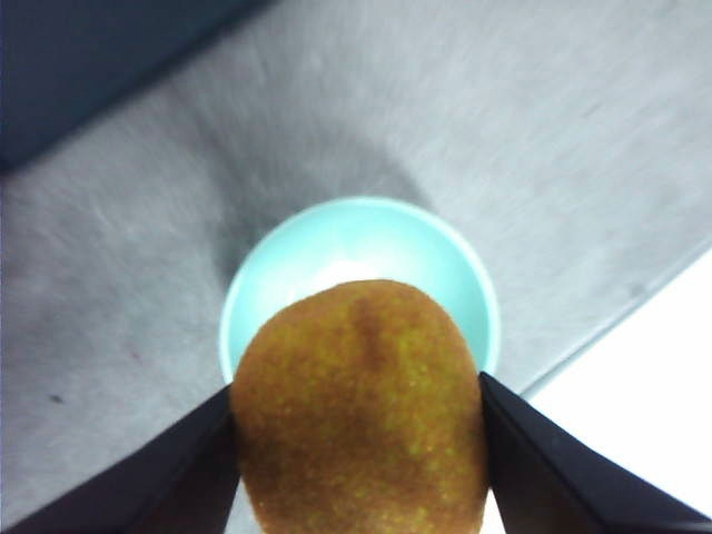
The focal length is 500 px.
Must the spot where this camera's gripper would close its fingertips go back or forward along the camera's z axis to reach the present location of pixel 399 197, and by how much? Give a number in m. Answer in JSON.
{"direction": "forward", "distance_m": 0.149}

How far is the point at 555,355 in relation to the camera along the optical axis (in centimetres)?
29.2

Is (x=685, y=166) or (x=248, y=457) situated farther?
(x=685, y=166)

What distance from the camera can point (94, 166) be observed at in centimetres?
25.0

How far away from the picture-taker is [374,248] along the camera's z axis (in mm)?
265

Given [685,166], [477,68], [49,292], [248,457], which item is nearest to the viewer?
[248,457]

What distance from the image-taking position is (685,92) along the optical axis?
0.963 feet

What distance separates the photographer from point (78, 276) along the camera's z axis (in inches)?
9.94

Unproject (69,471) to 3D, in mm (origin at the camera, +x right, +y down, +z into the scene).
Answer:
(-150, 104, 258)

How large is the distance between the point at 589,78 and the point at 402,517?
0.902 ft

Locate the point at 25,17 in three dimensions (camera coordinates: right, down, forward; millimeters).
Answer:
(-162, -120, 239)

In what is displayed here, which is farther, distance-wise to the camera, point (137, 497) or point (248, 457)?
point (248, 457)

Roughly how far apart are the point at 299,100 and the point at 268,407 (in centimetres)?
20.4

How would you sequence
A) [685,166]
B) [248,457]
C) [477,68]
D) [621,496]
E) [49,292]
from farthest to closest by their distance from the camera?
[685,166]
[477,68]
[49,292]
[248,457]
[621,496]

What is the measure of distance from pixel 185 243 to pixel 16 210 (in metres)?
0.080

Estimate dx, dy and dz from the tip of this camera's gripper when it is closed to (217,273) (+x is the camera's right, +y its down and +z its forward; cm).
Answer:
(-7.7, -2.7, 13.9)

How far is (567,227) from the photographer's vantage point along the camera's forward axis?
0.288m

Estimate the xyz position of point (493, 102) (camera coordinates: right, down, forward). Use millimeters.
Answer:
(71, -90, 277)

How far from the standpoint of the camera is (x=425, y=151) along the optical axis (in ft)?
0.895

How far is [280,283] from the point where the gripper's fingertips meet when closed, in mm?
138

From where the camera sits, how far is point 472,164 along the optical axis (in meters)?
0.277

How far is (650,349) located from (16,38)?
37.5 centimetres

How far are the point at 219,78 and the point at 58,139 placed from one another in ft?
0.270

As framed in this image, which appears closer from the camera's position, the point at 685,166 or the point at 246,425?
the point at 246,425

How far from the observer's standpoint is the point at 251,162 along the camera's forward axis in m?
0.261

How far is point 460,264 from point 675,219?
158 millimetres

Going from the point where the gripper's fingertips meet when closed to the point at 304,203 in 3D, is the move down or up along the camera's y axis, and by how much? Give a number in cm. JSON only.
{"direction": "up", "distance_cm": 6.4}
